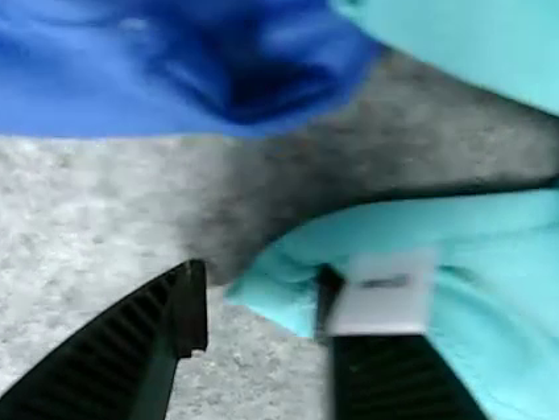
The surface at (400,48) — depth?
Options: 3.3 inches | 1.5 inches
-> 3.3 inches
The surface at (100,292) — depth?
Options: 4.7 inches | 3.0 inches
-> 4.7 inches
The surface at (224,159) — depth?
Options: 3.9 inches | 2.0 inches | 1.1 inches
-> 3.9 inches
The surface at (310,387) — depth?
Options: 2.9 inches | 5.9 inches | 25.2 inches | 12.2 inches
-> 5.9 inches
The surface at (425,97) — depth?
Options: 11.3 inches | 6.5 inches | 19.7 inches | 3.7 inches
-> 3.7 inches
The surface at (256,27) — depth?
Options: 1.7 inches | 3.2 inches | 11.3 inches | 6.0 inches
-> 3.2 inches
